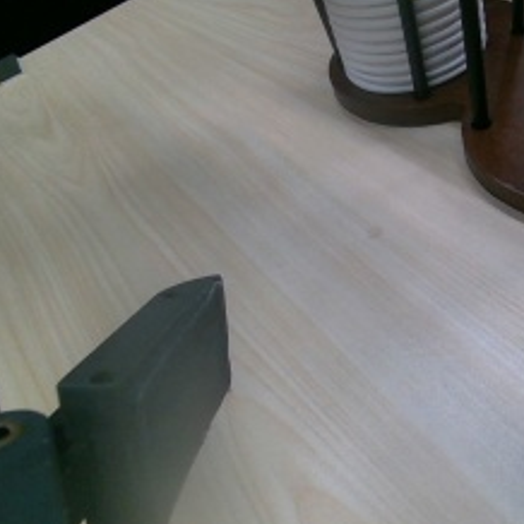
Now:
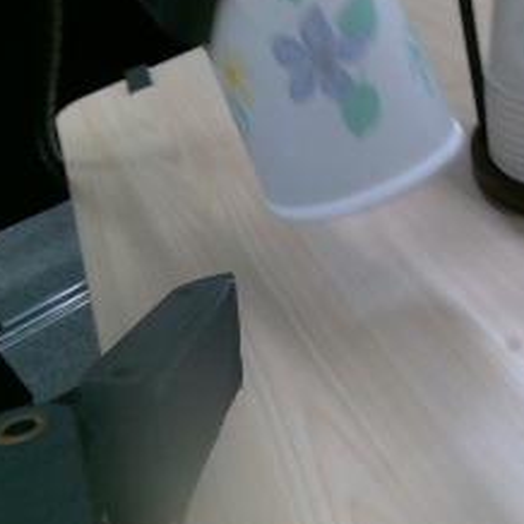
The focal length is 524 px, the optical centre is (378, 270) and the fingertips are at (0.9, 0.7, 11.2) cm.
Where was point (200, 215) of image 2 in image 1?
[74, 179]
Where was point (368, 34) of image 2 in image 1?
out of view
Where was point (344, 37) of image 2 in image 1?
out of view
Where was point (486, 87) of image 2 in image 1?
[325, 4]
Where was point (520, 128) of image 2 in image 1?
[357, 34]
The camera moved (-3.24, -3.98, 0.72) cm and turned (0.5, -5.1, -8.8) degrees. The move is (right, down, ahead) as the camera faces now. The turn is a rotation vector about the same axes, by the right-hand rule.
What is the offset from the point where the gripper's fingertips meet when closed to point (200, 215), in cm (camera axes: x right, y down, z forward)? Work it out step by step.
Same point in image 1: (74, 179)
Lens distortion: small
Corrected for the turn = (74, 179) rotated by (-0.5, 5.1, 8.8) degrees = (150, 148)
Parallax in y = 148 - 215 = -67 px
Pixels from centre = 148 - 270 = -122 px
Depth = (focal length × move down - pixels from centre × move ahead) / parallax = (524 × (-3.98) - (-122) × 0.72) / (-67) = (-2085.52 - (-87.84)) / (-67) = -1997.68 / (-67) = 29.8 cm
Right of the camera = (x - centre x) × depth / focal length = (200 - 378) × 29.8 / 524 = -10.1 cm
Down from the camera = (y - centre y) × depth / focal length = (215 - 270) × 29.8 / 524 = -3.1 cm
From the fingertips = (right, down, depth) - fingertips = (-10.1, -3.1, 29.8) - (0.9, 0.7, 11.2) = (-11.0, -3.8, 18.6) cm
Between the fingers? no
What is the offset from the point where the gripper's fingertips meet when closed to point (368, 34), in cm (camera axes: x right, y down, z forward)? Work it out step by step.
Same point in image 1: out of view, so can't triangulate
Depth by eye ≈ 13.2 cm
Right of the camera = (x - centre x) × depth / focal length = (368 - 378) × 13.2 / 524 = -0.3 cm
Down from the camera = (y - centre y) × depth / focal length = (34 - 270) × 13.2 / 524 = -5.9 cm
From the fingertips = (right, down, depth) - fingertips = (-0.3, -5.9, 13.2) - (0.9, 0.7, 11.2) = (-1.2, -6.6, 2.0) cm
Between the fingers? no
